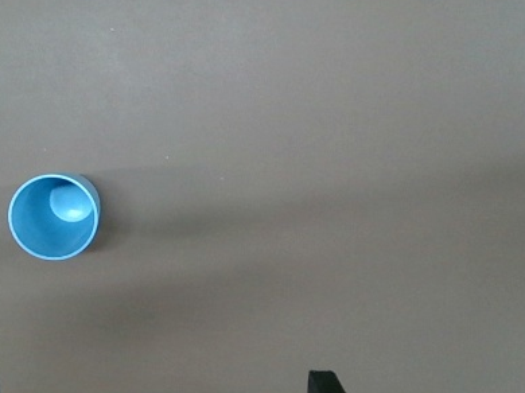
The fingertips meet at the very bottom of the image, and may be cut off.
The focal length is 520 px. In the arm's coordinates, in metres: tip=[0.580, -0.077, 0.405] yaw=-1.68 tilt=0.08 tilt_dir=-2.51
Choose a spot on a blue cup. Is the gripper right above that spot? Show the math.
Blue cup: at (54, 211)
Spot straight below the gripper: (158, 187)
Error right in the picture ≈ -0.112 m
Error up in the picture ≈ -0.022 m
Picture right, in the arm's axes = (cos(yaw), sin(yaw)) = (cos(-1.68), sin(-1.68)) = (-0.109, -0.994)
Picture up, in the arm's axes = (-sin(yaw), cos(yaw)) = (0.994, -0.109)
Move = error right × picture right + error up × picture up = -0.112 × (-0.109, -0.994) + (-0.022) × (0.994, -0.109) = (-0.010, 0.114) m
New position = tip + move = (0.580, -0.077) + (-0.010, 0.114) = (0.570, 0.037) m
Length of the move = √((-0.010)² + 0.114²) = 0.114 m
Lined up (within 0.02 m)? 0.114 ≥ 0.02, so no
